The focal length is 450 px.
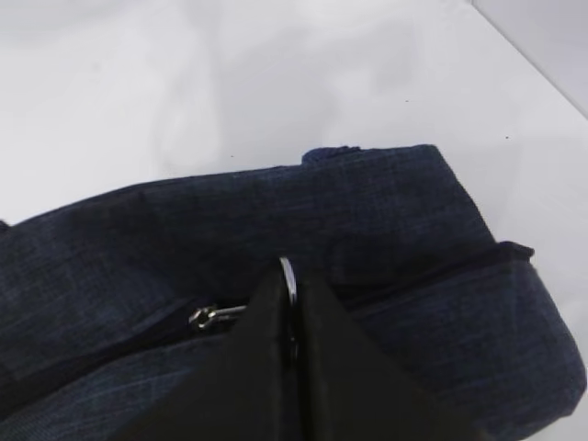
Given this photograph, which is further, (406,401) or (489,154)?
(489,154)

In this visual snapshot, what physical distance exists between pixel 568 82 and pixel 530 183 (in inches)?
3.42

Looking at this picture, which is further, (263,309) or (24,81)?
(24,81)

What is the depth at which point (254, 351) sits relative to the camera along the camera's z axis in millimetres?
79

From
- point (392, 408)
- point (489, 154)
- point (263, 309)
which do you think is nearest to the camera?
point (392, 408)

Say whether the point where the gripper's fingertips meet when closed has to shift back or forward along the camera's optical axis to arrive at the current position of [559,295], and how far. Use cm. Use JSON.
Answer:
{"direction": "forward", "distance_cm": 18.0}

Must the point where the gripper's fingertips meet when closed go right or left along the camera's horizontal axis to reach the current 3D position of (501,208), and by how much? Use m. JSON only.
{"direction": "right", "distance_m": 0.149}

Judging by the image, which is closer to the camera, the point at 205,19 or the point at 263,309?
the point at 263,309

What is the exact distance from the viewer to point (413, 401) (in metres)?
0.064

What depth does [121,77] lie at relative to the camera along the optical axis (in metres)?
0.411

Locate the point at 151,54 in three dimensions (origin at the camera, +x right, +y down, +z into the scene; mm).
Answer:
(-134, -138, 418)

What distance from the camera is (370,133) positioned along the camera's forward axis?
1.190ft

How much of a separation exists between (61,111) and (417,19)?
1.067ft

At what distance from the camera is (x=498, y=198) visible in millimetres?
331

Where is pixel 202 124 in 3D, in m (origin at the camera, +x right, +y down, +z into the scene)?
(-0.079, -0.068, 0.383)

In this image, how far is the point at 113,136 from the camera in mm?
387

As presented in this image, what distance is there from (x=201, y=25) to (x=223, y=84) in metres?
0.074

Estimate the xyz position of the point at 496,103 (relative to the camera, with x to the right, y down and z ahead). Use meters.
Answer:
(0.159, -0.080, 0.361)

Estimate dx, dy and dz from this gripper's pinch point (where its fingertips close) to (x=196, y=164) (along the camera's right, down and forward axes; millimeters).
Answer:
(-81, -57, 247)

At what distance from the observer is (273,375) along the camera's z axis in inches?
2.84

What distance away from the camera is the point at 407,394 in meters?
0.066

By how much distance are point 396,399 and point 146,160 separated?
0.345m

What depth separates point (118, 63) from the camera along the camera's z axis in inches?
16.44

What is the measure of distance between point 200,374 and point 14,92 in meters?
0.440

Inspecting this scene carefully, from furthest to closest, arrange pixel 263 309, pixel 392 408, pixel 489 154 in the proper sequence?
pixel 489 154, pixel 263 309, pixel 392 408

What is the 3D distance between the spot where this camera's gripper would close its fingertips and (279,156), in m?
0.251

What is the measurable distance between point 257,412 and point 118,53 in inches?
16.89
